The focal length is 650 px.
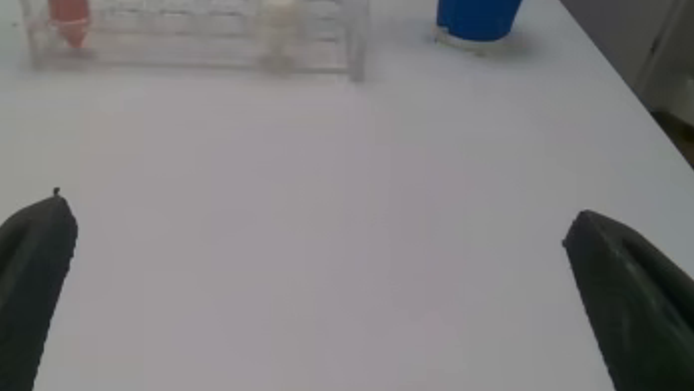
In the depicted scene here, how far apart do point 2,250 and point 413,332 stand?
22.7cm

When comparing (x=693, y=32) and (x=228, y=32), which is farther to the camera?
(x=693, y=32)

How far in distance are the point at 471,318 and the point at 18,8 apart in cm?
44.8

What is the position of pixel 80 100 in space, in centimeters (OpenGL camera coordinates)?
(-17.9, 6.4, -42.3)

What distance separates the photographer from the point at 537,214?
37.8cm

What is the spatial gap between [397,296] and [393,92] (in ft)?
0.639

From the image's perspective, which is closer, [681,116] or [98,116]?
[98,116]

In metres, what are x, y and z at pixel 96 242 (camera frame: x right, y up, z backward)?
(-0.129, -0.024, -0.320)

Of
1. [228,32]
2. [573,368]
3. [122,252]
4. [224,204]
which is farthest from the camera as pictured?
[228,32]

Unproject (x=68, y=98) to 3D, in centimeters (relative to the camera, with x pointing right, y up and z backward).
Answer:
(-18.8, 6.6, -42.4)

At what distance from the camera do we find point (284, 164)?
1.278 feet

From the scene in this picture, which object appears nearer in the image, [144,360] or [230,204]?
[144,360]

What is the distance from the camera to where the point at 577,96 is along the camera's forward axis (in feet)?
1.609

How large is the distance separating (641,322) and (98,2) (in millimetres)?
463

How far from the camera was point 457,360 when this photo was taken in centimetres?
28.9

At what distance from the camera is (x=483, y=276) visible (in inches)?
13.12

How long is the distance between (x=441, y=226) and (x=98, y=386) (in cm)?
19.7

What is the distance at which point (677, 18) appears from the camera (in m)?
1.591

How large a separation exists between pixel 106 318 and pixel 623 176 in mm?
313

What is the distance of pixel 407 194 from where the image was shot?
37.9 cm

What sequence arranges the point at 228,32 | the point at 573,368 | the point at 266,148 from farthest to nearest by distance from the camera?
1. the point at 228,32
2. the point at 266,148
3. the point at 573,368

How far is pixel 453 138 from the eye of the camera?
43.2cm

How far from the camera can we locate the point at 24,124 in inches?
15.59
